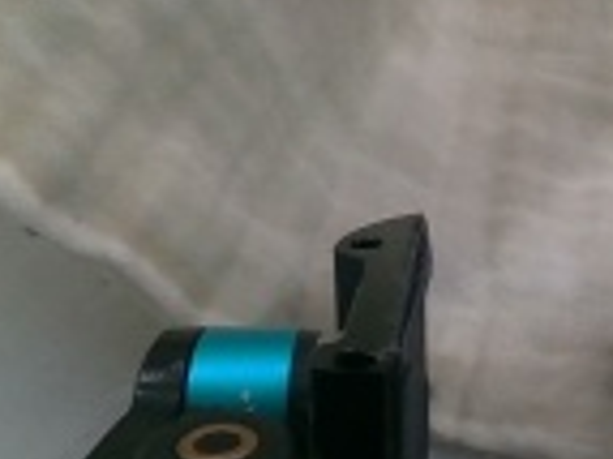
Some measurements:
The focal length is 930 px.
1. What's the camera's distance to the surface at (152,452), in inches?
around 2.6 in
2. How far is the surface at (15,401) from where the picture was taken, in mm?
around 109 mm
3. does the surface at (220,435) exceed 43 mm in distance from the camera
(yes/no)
yes
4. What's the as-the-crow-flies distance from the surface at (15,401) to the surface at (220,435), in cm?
around 4.8 cm
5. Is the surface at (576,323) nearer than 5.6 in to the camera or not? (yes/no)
yes
